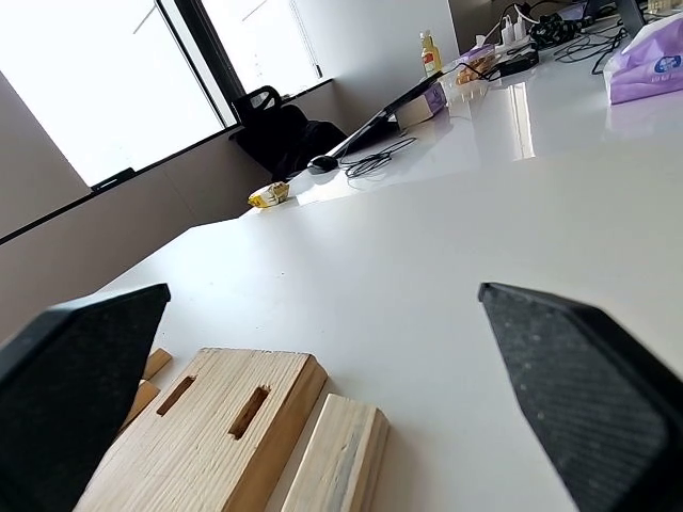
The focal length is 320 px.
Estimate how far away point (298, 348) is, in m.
0.289
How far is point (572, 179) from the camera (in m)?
0.330
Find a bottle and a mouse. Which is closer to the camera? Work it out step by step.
Bottle: at (430, 52), depth ≈ 127.8 cm
Mouse: at (321, 164), depth ≈ 83.6 cm
Compare the depths: 83.6 < 127.8
Answer: mouse
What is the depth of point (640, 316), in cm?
18.4
